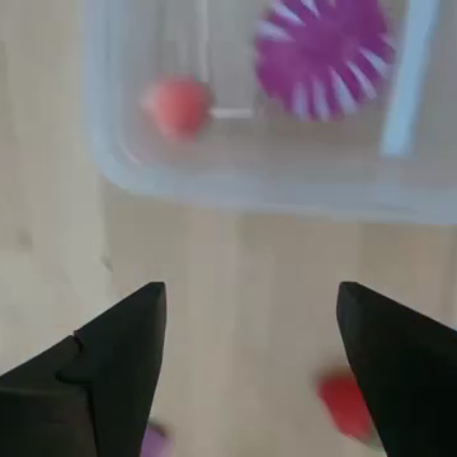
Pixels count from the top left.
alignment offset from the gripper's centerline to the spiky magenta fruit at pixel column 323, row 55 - right: 30 millimeters and up: 66 millimeters
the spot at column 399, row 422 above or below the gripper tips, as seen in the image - below
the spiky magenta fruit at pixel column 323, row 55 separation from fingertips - 104 millimeters
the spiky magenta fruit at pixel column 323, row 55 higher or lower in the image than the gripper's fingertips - higher
